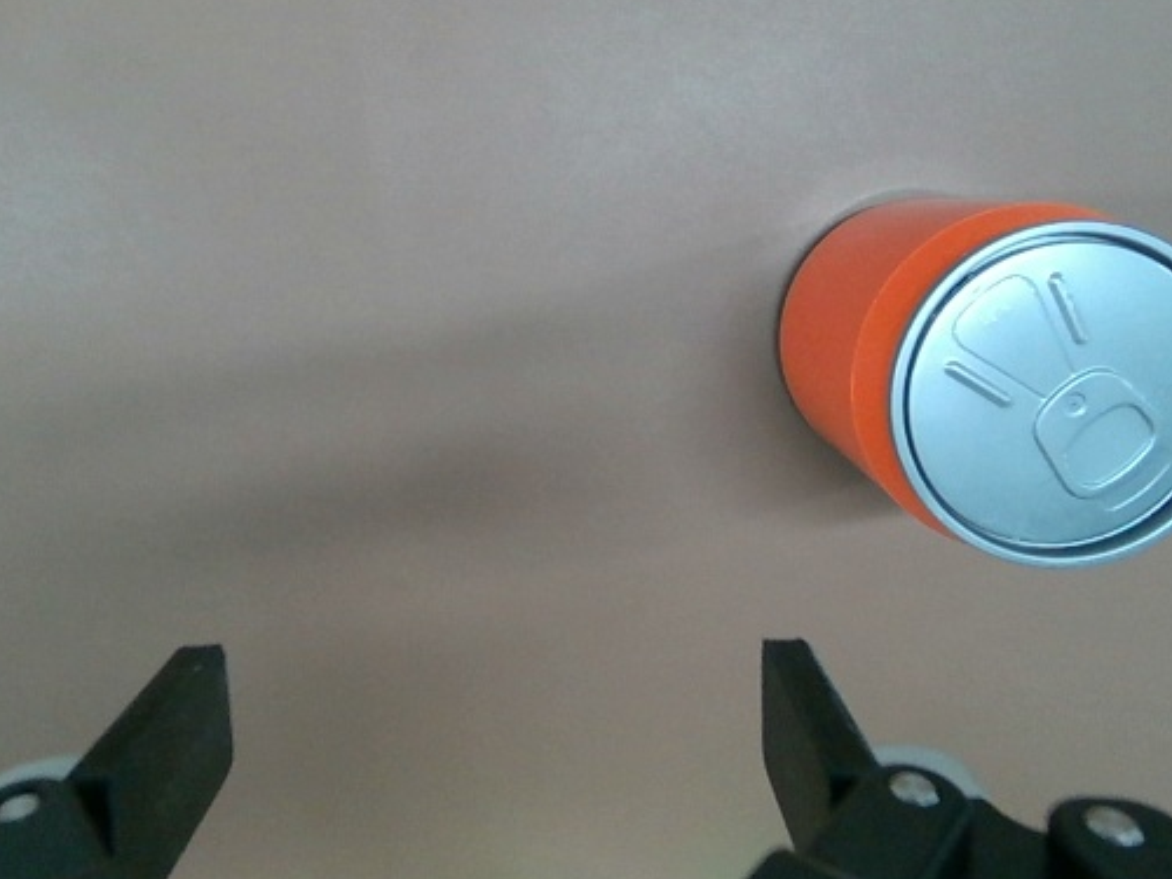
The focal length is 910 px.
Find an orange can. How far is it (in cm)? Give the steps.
Location: (1027, 366)
Endpoints: (941, 530), (1084, 209)
Size in the image = √((1084 - 941)² + (530 - 209)²) = 351 px
Actual size ≈ 16.4 cm
Depth = focal length · actual size / size in the image = 910 · 16.4 / 351 = 42.5 cm
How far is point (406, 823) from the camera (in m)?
0.69
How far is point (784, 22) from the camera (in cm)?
59.6
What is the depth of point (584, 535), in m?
0.65
